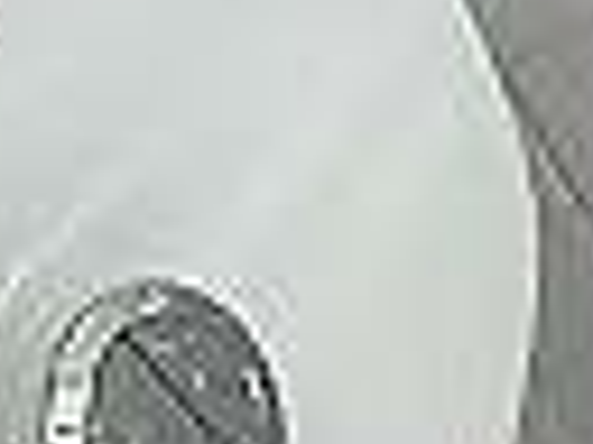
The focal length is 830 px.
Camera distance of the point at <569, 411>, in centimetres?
49.3 centimetres.

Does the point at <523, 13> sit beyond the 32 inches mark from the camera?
No.

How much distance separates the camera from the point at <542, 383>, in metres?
0.491 metres.

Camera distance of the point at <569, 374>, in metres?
0.480 metres.

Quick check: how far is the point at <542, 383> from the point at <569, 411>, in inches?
0.9 inches.

